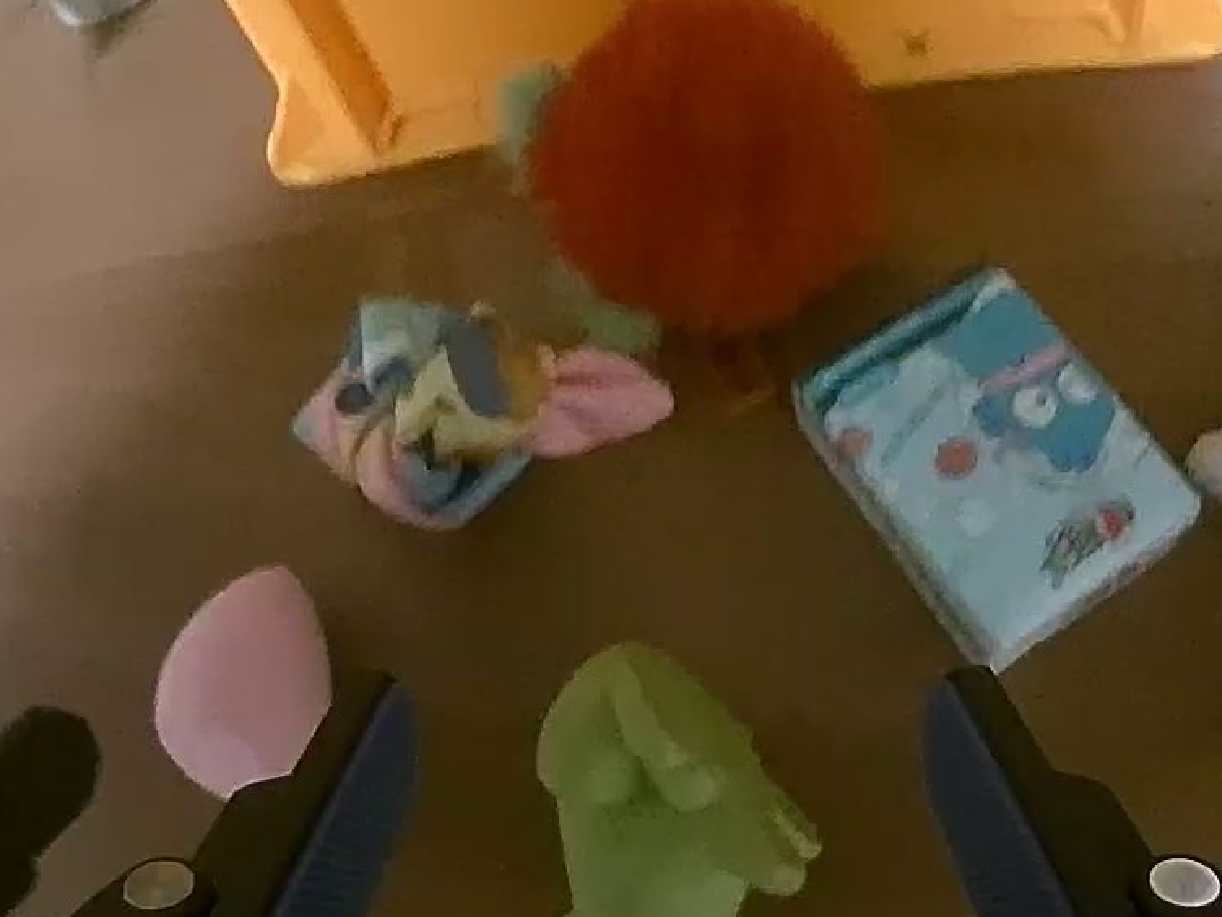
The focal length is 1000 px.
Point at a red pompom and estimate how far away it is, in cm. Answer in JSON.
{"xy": [709, 155], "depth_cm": 19.0}
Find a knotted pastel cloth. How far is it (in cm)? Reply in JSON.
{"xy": [457, 420], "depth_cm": 20.3}
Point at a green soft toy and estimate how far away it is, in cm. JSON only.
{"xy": [660, 820], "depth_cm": 14.7}
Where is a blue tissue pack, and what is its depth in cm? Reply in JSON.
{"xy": [995, 454], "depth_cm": 18.1}
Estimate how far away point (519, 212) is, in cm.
26.9
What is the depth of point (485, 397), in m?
0.206
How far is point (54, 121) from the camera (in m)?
0.359
